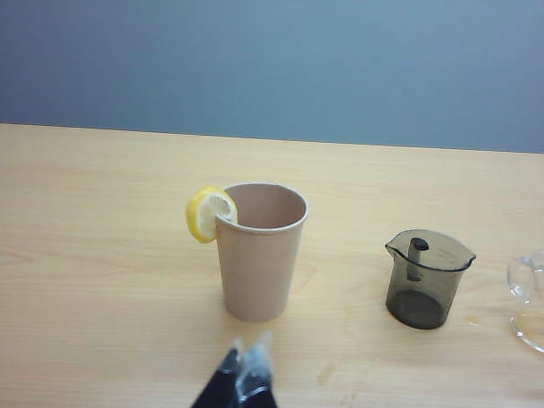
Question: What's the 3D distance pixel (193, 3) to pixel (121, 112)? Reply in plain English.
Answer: About 21.9 cm apart.

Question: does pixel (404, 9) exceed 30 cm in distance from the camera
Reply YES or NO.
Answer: YES.

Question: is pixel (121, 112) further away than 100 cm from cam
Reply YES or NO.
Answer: NO.

